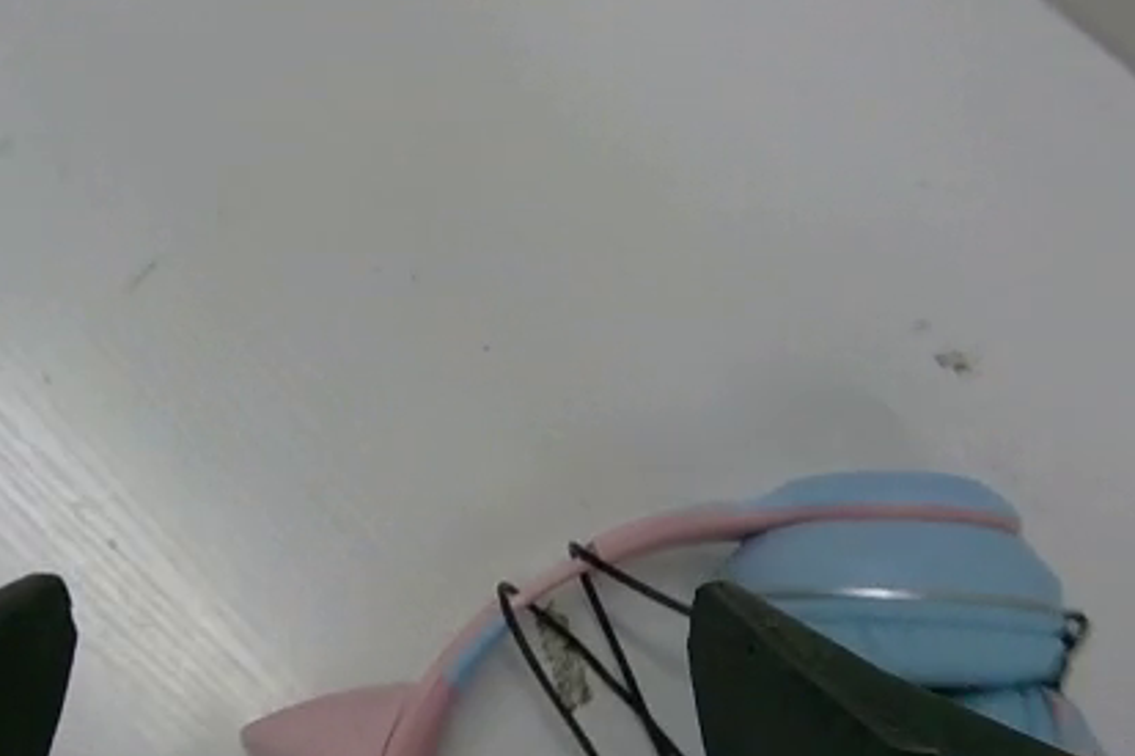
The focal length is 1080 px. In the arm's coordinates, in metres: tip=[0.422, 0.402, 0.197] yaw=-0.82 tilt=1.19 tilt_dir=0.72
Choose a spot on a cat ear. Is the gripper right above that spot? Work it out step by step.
Cat ear: pixel (317, 749)
Where the gripper would land: (352, 715)
Error right in the image ≈ -0.010 m
Error up in the image ≈ -0.009 m
Image right, in the arm's axes = (cos(yaw), sin(yaw)) = (cos(-0.82), sin(-0.82)) = (0.682, -0.731)
Image up, in the arm's axes = (-sin(yaw), cos(yaw)) = (0.731, 0.682)
Move = error right * image right + error up * image up = -0.010 * (0.682, -0.731) + (-0.009) * (0.731, 0.682) = (-0.013, 0.001) m
Goal = tip + move = (0.422, 0.402) + (-0.013, 0.001) = (0.409, 0.403) m
Distance to move = sqrt((-0.013)^2 + 0.001^2) = 0.013 m
Lined up (within 0.02 m)? 0.013 < 0.02, so yes
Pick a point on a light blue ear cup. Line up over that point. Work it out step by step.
Light blue ear cup: pixel (993, 650)
Where the gripper would land: (352, 715)
Error right in the image ≈ 0.152 m
Error up in the image ≈ 0.010 m
Image right, in the arm's axes = (cos(yaw), sin(yaw)) = (cos(-0.82), sin(-0.82)) = (0.682, -0.731)
Image up, in the arm's axes = (-sin(yaw), cos(yaw)) = (0.731, 0.682)
Move = error right * image right + error up * image up = 0.152 * (0.682, -0.731) + 0.010 * (0.731, 0.682) = (0.111, -0.104) m
Goal = tip + move = (0.422, 0.402) + (0.111, -0.104) = (0.533, 0.298) m
Distance to move = sqrt(0.111^2 + (-0.104)^2) = 0.152 m
Lined up before the move (within 0.02 m)? 0.152 >= 0.02, so no
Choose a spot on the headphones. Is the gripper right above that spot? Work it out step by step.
Headphones: pixel (916, 570)
Where the gripper would land: (352, 715)
Error right in the image ≈ 0.133 m
Error up in the image ≈ 0.029 m
Image right, in the arm's axes = (cos(yaw), sin(yaw)) = (cos(-0.82), sin(-0.82)) = (0.682, -0.731)
Image up, in the arm's axes = (-sin(yaw), cos(yaw)) = (0.731, 0.682)
Move = error right * image right + error up * image up = 0.133 * (0.682, -0.731) + 0.029 * (0.731, 0.682) = (0.112, -0.077) m
Goal = tip + move = (0.422, 0.402) + (0.112, -0.077) = (0.534, 0.325) m
Distance to move = sqrt(0.112^2 + (-0.077)^2) = 0.136 m
Lined up (within 0.02 m)? 0.136 >= 0.02, so no
